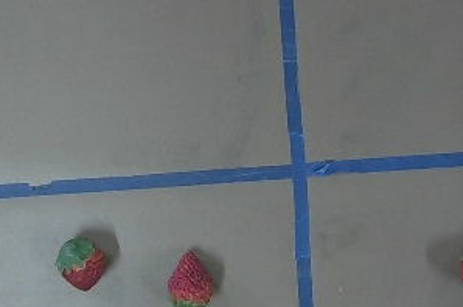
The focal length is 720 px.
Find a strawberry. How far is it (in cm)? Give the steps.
Position in the image: (190, 284)
Edges: (176, 267), (203, 306)
Size in the image = sqrt((203 - 176)**2 + (306 - 267)**2) = 47 px
Actual size ~ 3.2 cm
Distance from the camera = focal length * actual size / size in the image = 720 * 3.2 / 47 = 49.0 cm
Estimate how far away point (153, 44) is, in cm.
49.9
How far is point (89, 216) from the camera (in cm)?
50.7
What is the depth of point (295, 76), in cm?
49.8
